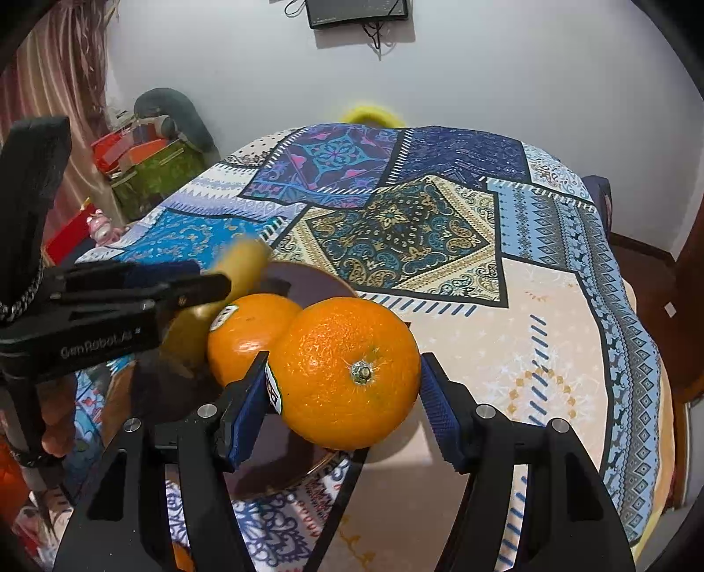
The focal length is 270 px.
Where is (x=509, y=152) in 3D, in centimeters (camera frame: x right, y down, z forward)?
(25.2, -21.1, 31.8)

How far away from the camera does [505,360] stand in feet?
0.516

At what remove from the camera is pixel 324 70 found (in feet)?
2.922

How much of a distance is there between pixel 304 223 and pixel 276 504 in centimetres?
28.6

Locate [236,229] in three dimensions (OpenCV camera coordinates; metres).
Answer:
(-0.140, -0.080, 0.326)

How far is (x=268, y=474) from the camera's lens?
0.118 m

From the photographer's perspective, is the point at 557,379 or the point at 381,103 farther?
the point at 381,103

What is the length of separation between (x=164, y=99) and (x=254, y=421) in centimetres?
164.7

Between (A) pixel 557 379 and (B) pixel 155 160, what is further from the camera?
(B) pixel 155 160

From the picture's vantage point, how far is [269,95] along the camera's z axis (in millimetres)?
1020

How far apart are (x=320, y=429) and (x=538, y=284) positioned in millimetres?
225

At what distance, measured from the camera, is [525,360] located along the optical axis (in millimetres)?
153

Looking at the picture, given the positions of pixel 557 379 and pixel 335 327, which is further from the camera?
pixel 557 379

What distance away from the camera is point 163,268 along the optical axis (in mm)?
157

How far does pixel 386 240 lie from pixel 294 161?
0.793 ft

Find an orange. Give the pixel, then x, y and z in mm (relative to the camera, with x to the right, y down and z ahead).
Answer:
(350, 374), at (2, 26, 83)

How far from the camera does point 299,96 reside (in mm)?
1006

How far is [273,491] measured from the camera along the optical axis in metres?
0.107

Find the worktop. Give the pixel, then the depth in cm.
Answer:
[506,317], 18.0 cm
